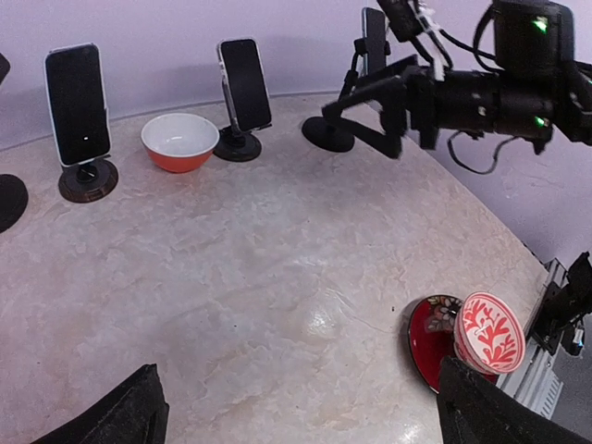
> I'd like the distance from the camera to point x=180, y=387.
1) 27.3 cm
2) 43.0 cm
1
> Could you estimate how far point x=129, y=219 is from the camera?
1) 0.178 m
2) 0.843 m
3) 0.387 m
3
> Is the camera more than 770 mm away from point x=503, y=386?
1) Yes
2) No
2
